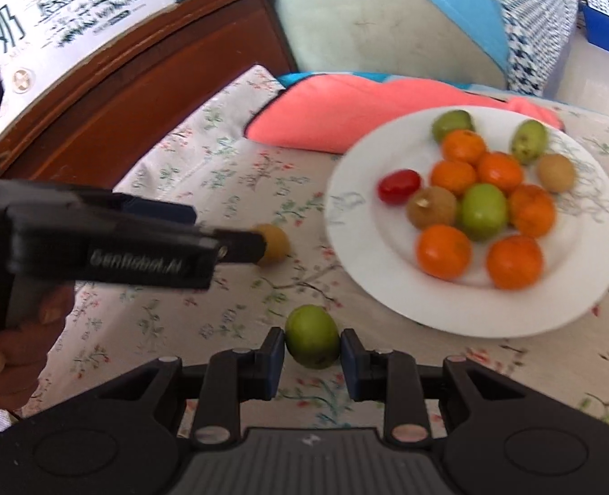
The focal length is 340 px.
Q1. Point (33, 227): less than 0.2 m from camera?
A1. yes

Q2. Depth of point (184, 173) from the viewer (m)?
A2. 0.367 m

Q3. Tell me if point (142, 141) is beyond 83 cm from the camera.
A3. no

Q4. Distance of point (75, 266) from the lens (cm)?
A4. 9.5 cm

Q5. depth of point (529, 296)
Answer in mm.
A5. 143 mm

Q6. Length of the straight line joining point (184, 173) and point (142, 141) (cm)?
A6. 7.1 cm

